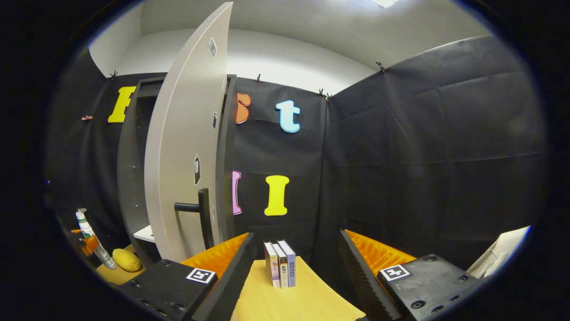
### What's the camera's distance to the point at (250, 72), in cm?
107.3cm

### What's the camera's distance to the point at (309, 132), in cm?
116.7cm

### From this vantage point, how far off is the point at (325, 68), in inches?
57.1in

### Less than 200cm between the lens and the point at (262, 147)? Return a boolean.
true

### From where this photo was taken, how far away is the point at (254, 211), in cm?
99.2cm

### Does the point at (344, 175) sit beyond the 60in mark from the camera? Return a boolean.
false

